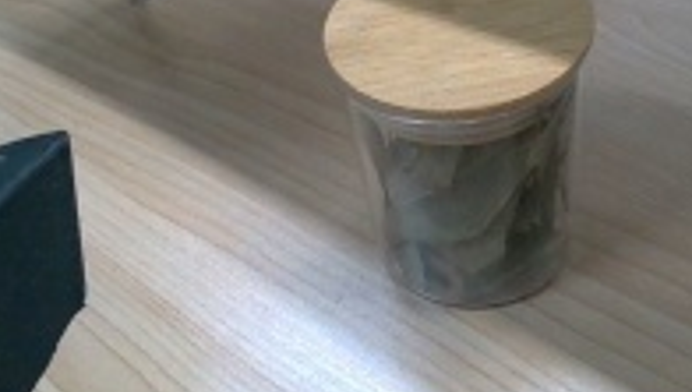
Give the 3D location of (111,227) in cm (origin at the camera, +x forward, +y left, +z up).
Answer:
(28.3, 8.6, -1.1)

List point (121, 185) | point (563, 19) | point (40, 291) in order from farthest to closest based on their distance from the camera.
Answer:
1. point (121, 185)
2. point (563, 19)
3. point (40, 291)

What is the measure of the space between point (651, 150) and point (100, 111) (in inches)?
8.70

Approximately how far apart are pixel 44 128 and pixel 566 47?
235 millimetres

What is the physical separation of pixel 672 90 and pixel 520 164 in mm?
119

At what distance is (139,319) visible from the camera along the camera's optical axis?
0.830 feet

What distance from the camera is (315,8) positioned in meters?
0.350

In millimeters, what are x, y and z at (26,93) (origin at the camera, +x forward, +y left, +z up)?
(347, 147, 47)

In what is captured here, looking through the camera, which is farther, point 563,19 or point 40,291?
point 563,19

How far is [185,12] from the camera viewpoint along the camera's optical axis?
367 millimetres

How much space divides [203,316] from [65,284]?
0.158 m

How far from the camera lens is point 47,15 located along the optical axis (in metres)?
0.389

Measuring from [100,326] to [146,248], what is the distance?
0.032 metres

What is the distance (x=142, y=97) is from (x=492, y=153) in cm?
19.1

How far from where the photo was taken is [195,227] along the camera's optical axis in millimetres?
275

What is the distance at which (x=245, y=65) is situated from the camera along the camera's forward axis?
33.1cm

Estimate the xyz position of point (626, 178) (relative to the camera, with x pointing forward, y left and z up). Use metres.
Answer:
(0.256, -0.093, 0.006)

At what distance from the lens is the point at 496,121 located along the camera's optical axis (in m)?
0.175

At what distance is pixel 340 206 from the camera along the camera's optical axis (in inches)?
10.63

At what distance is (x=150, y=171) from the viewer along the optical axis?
29.8 cm

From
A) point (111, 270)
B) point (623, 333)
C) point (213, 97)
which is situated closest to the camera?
point (623, 333)

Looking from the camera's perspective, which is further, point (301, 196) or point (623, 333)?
point (301, 196)

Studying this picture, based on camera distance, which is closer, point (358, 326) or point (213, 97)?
point (358, 326)
